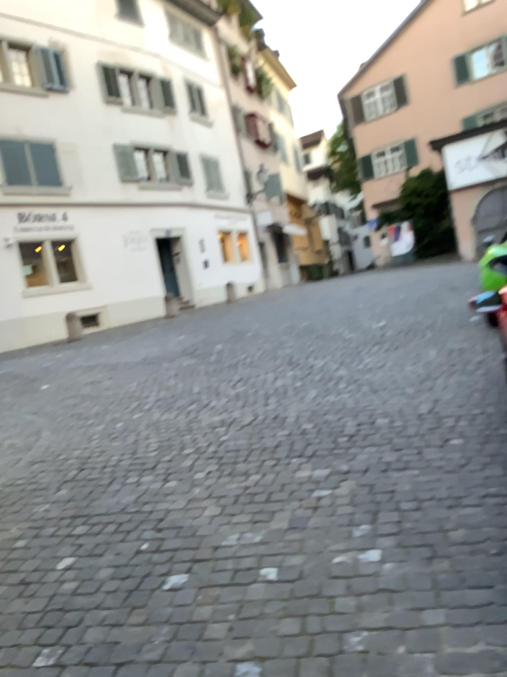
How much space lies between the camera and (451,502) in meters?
2.68

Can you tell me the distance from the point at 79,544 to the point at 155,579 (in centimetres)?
70

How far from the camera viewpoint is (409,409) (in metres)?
4.13

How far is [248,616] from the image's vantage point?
2129mm

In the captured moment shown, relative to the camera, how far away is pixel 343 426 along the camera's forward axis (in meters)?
4.09

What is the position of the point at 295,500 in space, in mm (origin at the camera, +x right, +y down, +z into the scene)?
(238, 922, 3031)

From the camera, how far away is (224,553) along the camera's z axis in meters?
2.62

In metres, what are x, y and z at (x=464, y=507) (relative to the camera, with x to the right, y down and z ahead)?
(1.00, 0.83, 2.61)

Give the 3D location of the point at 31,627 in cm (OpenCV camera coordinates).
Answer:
(-93, 124, 233)

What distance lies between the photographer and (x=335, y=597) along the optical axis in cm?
212

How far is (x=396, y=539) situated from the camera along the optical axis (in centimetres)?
244

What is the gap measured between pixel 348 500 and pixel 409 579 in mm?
760

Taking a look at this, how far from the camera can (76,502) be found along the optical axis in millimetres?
3613

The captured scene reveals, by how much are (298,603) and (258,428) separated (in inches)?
91.8

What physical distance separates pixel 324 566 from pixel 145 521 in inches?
47.8

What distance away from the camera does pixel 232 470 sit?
144 inches
